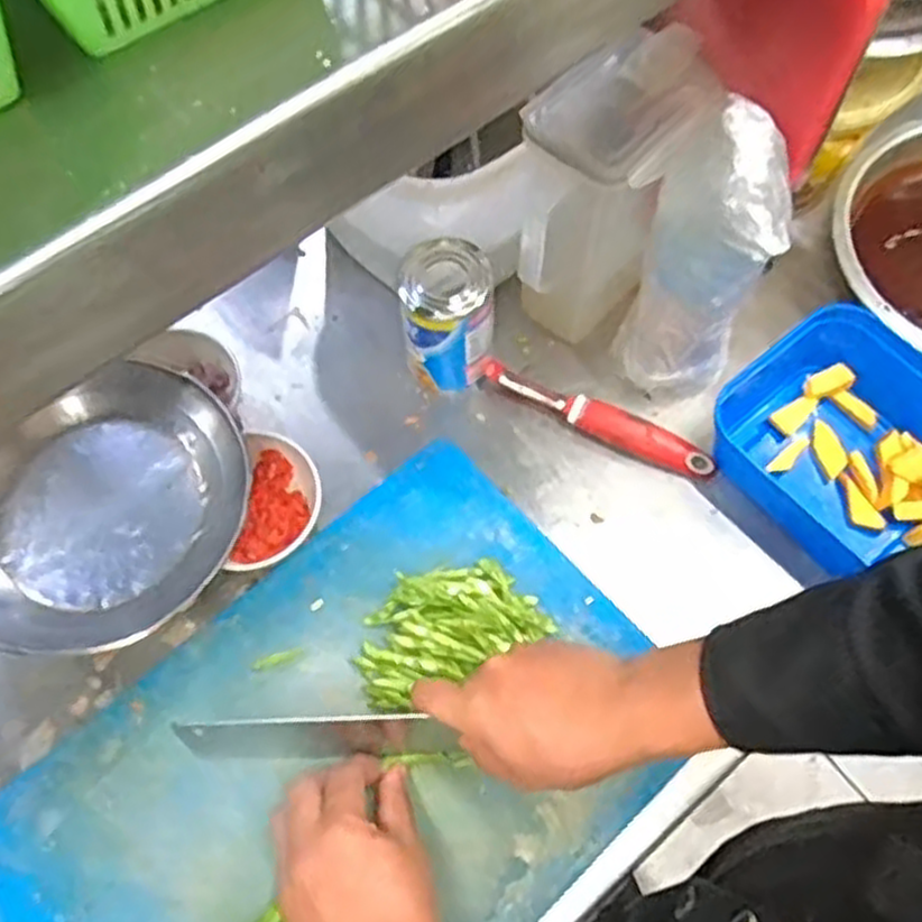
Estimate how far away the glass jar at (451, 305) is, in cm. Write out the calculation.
Edges: (445, 238), (445, 391)
Physical size ≈ 12.2 cm
Size in pixels = 391 − 238 = 153 px
Focal length ≈ 860 px
Distance = focal length × physical size ÷ size in pixels = 860 × 12.2 ÷ 153 = 68.6 cm
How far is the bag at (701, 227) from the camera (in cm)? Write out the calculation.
Edges: (754, 102), (668, 395)
Physical size ≈ 21.9 cm
Size in pixels = √((754 − 668)² + (395 − 102)²) = 305 px
Distance = focal length × physical size ÷ size in pixels = 860 × 21.9 ÷ 305 = 61.8 cm
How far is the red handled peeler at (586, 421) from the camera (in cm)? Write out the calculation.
Edges: (478, 366), (713, 473)
Physical size ≈ 21.0 cm
Size in pixels = √((713 − 478)² + (473 − 366)²) = 258 px
Distance = focal length × physical size ÷ size in pixels = 860 × 21.0 ÷ 258 = 70.0 cm
